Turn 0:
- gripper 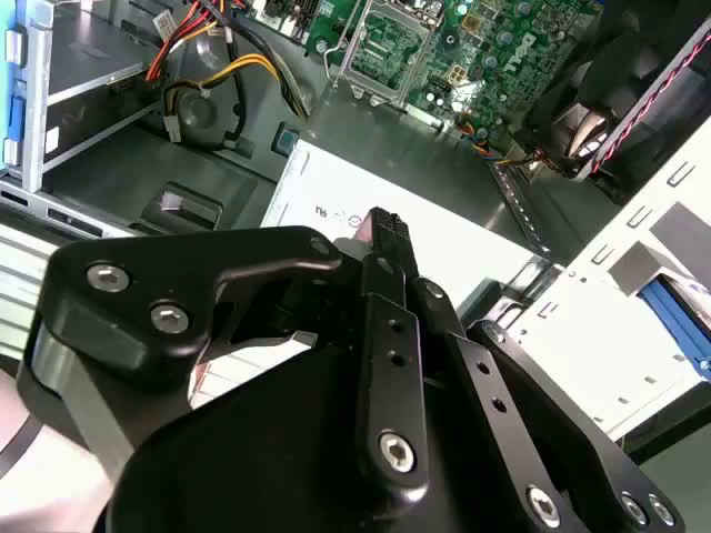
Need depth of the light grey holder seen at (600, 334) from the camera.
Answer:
45.0 centimetres
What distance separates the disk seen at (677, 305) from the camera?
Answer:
33.4 centimetres
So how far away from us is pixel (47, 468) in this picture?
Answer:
38.2 centimetres
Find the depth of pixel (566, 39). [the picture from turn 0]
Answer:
28.8 centimetres
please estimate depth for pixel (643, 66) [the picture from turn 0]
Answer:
19.2 centimetres
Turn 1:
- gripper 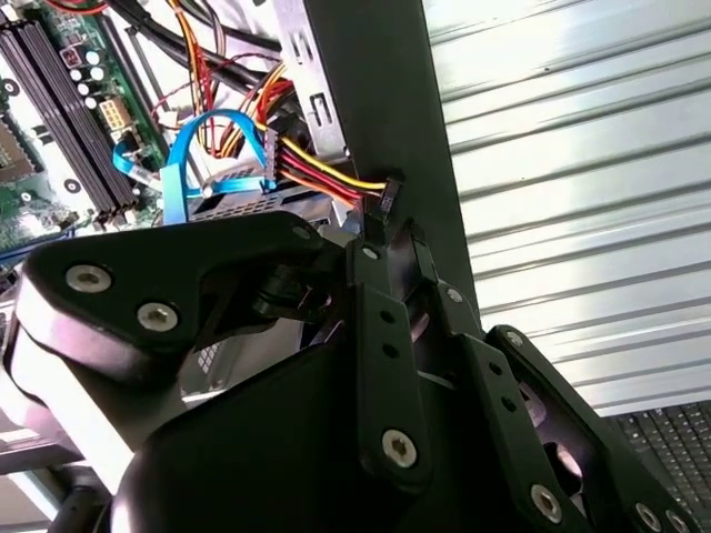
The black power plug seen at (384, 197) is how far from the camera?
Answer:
16.1 centimetres
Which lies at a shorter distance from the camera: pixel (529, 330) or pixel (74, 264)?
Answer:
pixel (74, 264)
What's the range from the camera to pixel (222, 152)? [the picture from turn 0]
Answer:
35.4 centimetres
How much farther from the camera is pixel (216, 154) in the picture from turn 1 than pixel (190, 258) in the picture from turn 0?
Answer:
20.0 centimetres
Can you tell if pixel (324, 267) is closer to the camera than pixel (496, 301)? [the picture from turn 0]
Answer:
yes
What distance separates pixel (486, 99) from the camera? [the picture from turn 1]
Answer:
31.7 centimetres
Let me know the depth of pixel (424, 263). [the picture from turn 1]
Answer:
13.7 centimetres
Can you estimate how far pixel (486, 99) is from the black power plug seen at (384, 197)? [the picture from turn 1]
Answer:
20.1 centimetres
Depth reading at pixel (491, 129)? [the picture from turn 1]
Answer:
32.9 centimetres
